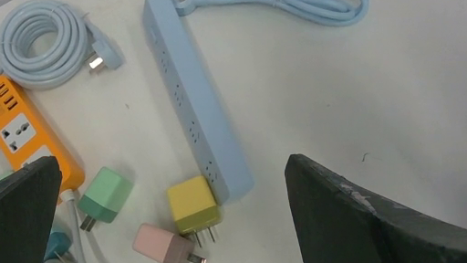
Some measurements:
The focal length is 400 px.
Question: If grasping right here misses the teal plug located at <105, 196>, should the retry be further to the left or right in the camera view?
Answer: left

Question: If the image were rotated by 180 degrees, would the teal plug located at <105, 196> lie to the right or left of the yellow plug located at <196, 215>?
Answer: right

